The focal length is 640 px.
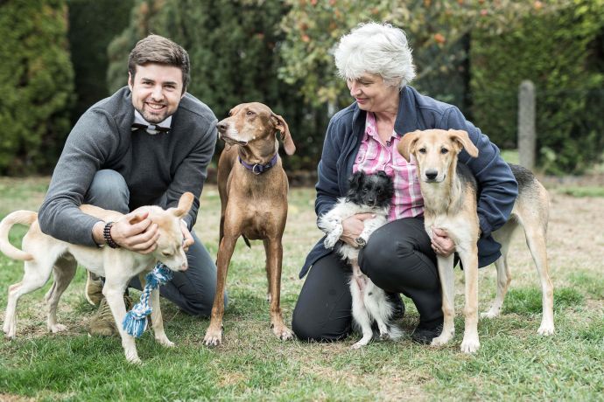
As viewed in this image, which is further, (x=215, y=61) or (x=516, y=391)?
(x=215, y=61)

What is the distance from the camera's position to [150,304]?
3727 millimetres

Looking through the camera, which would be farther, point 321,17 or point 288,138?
point 321,17

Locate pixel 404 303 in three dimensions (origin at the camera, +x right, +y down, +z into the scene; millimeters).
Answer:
(766, 766, 4746)

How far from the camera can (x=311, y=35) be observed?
9383mm

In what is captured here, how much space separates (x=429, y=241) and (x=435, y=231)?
6.3 inches

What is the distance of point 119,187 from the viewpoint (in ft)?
12.5

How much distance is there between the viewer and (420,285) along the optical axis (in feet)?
12.6

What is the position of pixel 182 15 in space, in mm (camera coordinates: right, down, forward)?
(-1951, -3038, 10406)

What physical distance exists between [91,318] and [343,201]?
1851 millimetres

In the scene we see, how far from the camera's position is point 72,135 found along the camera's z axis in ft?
12.4

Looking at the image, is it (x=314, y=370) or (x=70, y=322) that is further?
(x=70, y=322)

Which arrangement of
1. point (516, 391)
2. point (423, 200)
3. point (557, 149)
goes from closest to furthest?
point (516, 391), point (423, 200), point (557, 149)

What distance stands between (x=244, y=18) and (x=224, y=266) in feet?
22.8

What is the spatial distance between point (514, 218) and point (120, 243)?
2418mm

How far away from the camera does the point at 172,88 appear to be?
383 cm

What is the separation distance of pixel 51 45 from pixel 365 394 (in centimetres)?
1080

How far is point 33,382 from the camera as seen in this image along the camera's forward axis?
3.15 metres

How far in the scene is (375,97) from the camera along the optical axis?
152 inches

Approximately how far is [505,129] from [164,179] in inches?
351

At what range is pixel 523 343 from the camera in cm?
362

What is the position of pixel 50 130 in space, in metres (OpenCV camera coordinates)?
(-4.92, -1.38, 12.45)

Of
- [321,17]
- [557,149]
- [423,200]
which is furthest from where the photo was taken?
[557,149]
